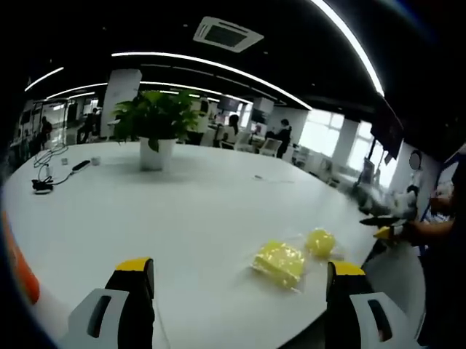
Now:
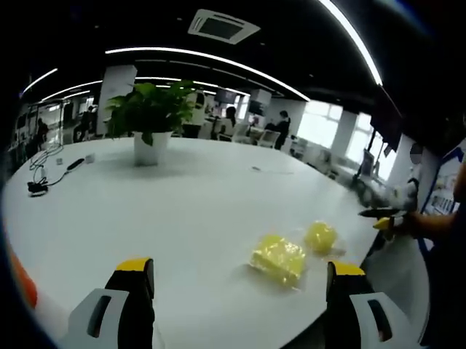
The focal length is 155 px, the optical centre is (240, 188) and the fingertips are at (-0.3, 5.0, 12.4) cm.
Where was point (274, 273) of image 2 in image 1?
[275, 275]
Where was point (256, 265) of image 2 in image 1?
[258, 267]
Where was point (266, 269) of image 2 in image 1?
[267, 271]
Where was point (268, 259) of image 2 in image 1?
[269, 263]
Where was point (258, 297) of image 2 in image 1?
[259, 299]
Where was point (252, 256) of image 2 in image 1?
[254, 259]
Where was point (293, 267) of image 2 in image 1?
[292, 270]
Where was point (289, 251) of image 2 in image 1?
[289, 256]
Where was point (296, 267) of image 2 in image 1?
[296, 270]
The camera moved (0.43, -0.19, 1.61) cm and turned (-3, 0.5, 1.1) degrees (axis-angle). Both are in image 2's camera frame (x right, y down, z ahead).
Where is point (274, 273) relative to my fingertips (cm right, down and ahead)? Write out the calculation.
In image 1: (275, 275)
Lens distortion: too large to triangulate
Depth ≈ 20.8 cm
Right of the camera ≈ 5.2 cm
Down from the camera ≈ 13.0 cm
From the fingertips = (right, down, depth) - fingertips = (5.2, 13.0, 20.8) - (-0.3, 5.0, 12.4) = (5.5, 8.0, 8.4) cm
Between the fingers? no
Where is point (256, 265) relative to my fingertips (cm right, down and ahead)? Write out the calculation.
In image 1: (258, 267)
Lens distortion: small
With the camera's turn undone = (258, 267) rotated by (3, -0.5, -1.1) degrees = (258, 257)
Disparity in y = 257 - 265 = -8 px, too small to triangulate
Depth ≈ 21.8 cm
Right of the camera ≈ 2.5 cm
Down from the camera ≈ 12.0 cm
From the fingertips = (right, down, depth) - fingertips = (2.5, 12.0, 21.8) - (-0.3, 5.0, 12.4) = (2.8, 7.0, 9.4) cm
Between the fingers? no
